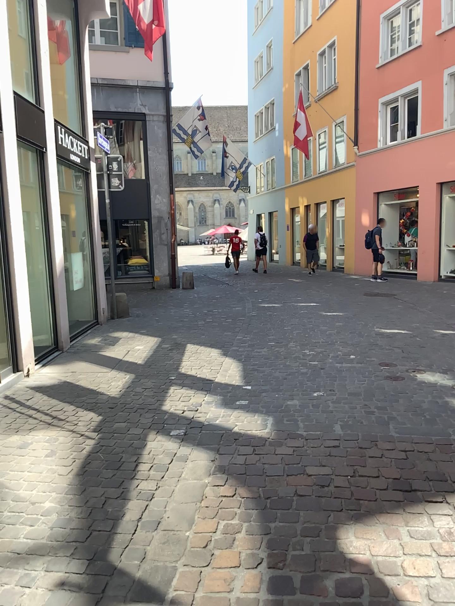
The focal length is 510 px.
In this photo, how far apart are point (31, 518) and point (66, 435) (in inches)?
41.1

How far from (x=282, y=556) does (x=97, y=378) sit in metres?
3.14

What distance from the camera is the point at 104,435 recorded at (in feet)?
11.3

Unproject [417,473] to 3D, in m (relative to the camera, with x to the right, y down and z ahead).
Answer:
(1.02, 0.93, 2.73)

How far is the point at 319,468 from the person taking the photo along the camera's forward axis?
283 cm

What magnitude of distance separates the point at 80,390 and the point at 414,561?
10.6 feet

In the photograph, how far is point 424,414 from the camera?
11.9 ft

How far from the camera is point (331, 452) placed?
3039 millimetres

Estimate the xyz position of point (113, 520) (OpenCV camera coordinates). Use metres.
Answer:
(-0.55, 1.05, 2.42)

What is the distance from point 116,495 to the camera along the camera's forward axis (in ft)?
8.71

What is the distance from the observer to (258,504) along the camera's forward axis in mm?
2488

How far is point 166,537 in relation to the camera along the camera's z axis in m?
2.28

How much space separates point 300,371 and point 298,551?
9.17 ft

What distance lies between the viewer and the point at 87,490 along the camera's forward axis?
2699mm

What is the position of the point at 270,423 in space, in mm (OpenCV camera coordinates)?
(294, 863, 3564)

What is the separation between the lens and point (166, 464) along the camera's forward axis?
3.00 m
